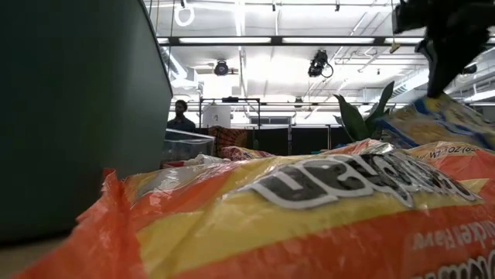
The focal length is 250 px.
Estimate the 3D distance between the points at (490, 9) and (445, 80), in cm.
10.6
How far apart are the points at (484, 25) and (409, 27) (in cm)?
11.3
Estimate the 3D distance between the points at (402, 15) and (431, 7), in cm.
3.2
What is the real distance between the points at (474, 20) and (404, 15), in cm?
9.4
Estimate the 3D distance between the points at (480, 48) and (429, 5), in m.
0.084
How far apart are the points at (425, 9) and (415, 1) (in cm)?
1.6
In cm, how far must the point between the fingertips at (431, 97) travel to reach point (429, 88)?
1.3
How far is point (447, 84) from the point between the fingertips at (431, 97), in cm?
2.5
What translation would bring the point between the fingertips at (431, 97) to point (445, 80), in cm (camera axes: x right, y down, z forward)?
0.5, -2.1, -1.8
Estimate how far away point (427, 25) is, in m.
0.374
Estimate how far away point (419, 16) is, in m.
0.343
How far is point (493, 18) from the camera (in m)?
0.264
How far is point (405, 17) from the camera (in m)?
0.348
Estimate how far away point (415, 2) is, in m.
0.327
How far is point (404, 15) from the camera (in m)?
0.346
